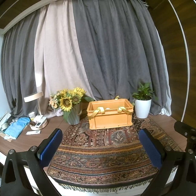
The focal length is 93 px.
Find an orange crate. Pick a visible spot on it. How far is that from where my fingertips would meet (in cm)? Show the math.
Where the fingertips would meet: pixel (100, 126), depth ≈ 13.1 cm
Orange crate: pixel (110, 115), depth ≈ 57.5 cm
Forward = object depth − fingertip depth = 57.5 − 13.1 = 44.4 cm
Right of the fingertips ≈ 5.9 cm
Down from the fingertips ≈ 4.8 cm
Distance = √(forward² + right² + down²) = √(44.4² + 5.9² + 4.8²) = 45.0 cm
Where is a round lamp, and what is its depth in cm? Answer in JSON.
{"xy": [34, 96], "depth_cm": 56.1}
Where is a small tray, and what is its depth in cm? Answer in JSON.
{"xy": [38, 128], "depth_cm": 60.2}
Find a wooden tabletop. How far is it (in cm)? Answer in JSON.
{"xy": [26, 140], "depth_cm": 47.8}
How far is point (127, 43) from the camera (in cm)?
64.8
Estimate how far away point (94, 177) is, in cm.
28.1
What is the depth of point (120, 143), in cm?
45.5
